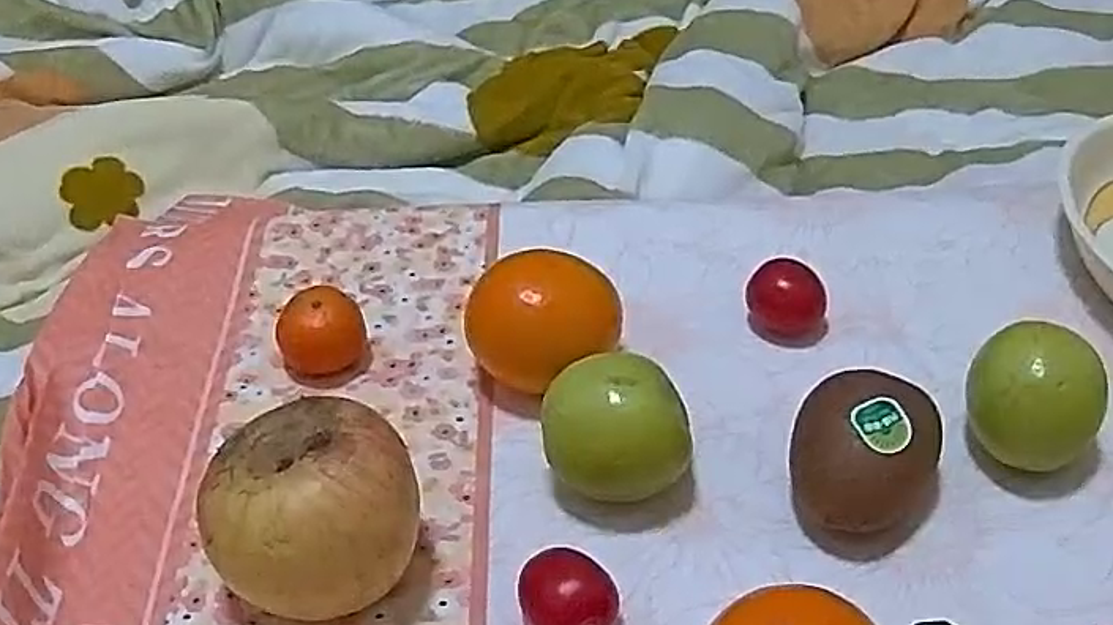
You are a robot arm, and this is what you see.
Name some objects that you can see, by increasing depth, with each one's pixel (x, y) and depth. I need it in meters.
1. brown kiwi: [865, 445]; 0.378 m
2. green fruit: [1036, 392]; 0.388 m
3. green fruit: [614, 428]; 0.388 m
4. orange fruit: [531, 314]; 0.432 m
5. orange fruit: [319, 332]; 0.457 m
6. red cherry tomato: [786, 299]; 0.464 m

